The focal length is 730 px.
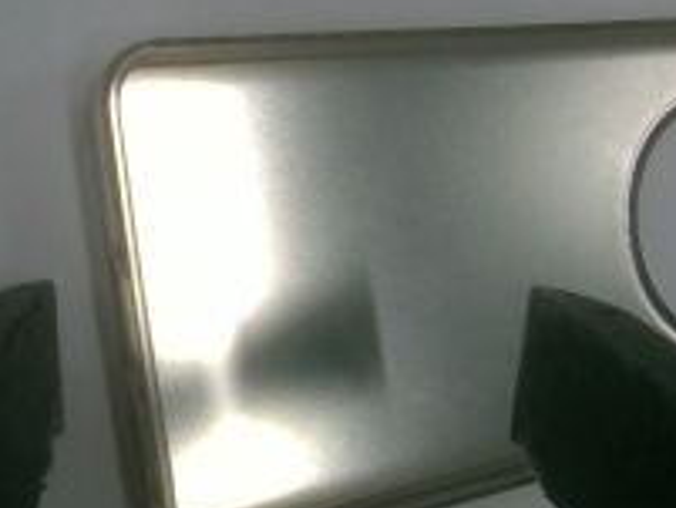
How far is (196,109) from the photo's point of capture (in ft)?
0.38

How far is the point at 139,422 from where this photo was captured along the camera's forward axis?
112mm

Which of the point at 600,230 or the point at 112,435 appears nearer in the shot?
the point at 112,435

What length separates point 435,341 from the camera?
0.14 meters

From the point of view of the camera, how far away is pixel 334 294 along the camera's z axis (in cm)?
12.8

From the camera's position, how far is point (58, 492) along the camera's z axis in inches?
4.16

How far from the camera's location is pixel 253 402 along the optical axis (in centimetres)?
12.1

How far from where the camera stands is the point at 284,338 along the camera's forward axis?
124 mm

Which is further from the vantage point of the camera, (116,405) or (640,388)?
(116,405)

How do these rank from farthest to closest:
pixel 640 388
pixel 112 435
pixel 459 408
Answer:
1. pixel 459 408
2. pixel 112 435
3. pixel 640 388

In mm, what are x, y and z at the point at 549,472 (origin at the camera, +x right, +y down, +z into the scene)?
(25, 27, 94)

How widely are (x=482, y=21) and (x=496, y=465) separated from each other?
0.08 m

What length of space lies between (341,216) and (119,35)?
48 millimetres

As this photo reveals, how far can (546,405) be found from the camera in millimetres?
95

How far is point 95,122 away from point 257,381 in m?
0.05

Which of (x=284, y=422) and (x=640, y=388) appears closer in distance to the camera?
(x=640, y=388)

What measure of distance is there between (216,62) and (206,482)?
0.226 ft

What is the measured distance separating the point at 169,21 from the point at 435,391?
0.08 m

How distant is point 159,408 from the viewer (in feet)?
0.37

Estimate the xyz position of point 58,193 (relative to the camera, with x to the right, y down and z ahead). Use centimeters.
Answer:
(-4.2, -0.9, 10.6)

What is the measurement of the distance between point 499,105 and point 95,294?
0.08m

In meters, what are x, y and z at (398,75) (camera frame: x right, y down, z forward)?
(0.010, -0.032, 0.135)

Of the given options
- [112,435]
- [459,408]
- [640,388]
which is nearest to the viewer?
[640,388]
